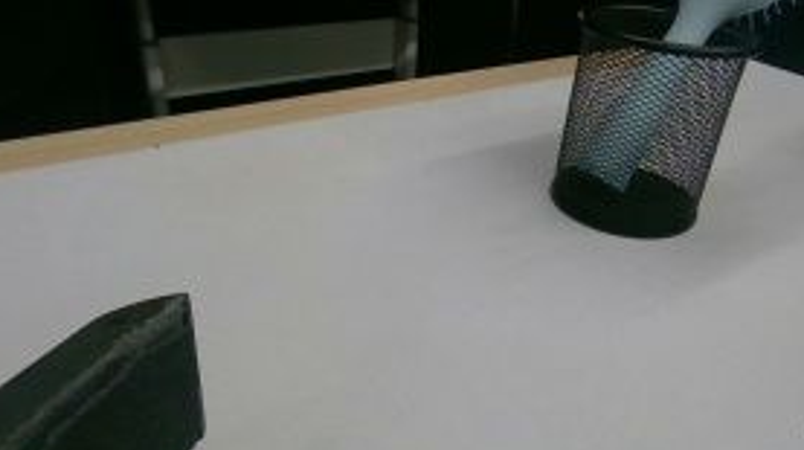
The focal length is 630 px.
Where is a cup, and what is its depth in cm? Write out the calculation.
Position in the image: (651, 94)
Endpoints: (624, 233), (668, 43)
Span in the image = sqrt((668 - 624)^2 + (233 - 43)^2) = 195 px
Real span: about 9.7 cm
Depth = focal length * real span / span in the image = 630 * 9.7 / 195 = 31.3 cm
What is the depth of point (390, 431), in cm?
21.4
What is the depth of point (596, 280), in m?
0.30
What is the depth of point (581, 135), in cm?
32.5
